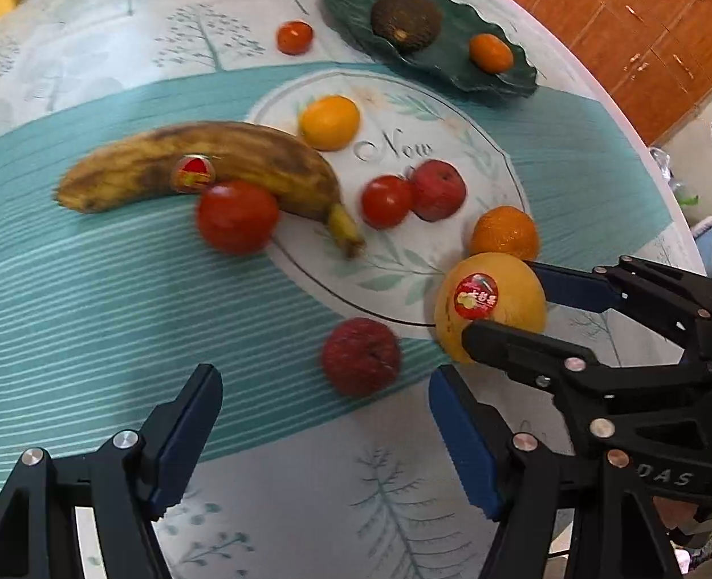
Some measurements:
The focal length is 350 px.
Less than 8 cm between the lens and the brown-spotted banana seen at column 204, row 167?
No
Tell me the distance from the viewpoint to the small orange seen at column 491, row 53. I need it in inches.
Roughly 10 in
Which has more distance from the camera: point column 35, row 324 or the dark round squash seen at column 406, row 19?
The dark round squash seen at column 406, row 19
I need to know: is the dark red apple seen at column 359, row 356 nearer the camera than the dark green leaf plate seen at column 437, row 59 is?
Yes
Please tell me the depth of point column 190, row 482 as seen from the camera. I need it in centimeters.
Roughly 12 cm
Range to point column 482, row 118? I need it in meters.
Roughly 0.26 m
